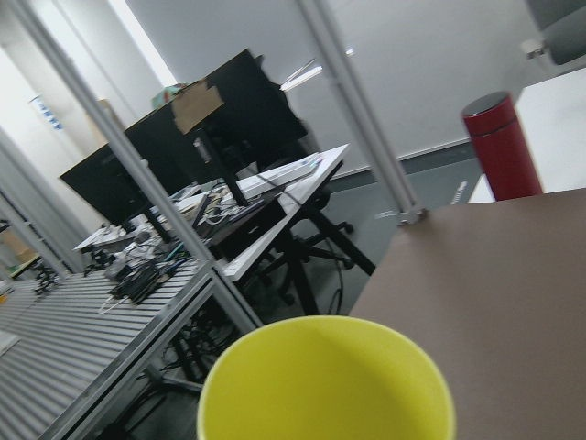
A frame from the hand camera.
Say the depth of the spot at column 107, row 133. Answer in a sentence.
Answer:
The camera is separated from the spot at column 107, row 133 by 957 mm.
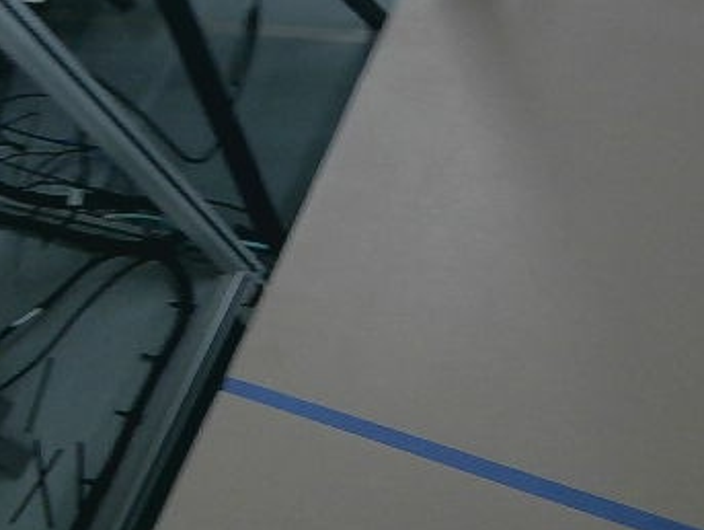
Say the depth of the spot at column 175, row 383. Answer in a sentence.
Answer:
The camera is separated from the spot at column 175, row 383 by 1560 mm.
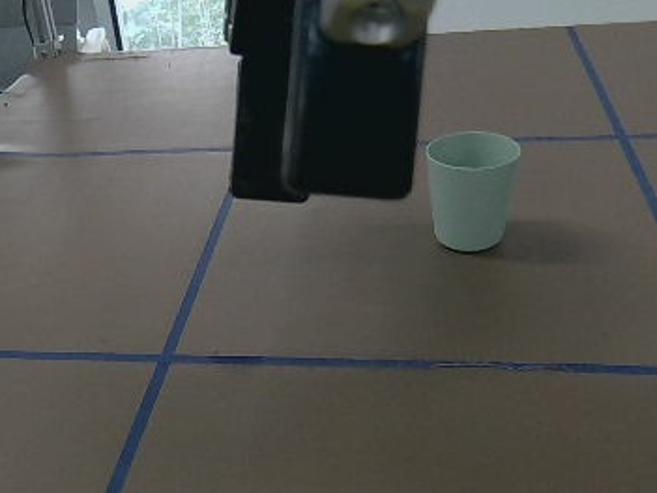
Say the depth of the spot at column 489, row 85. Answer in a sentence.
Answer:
The camera is separated from the spot at column 489, row 85 by 1134 mm.
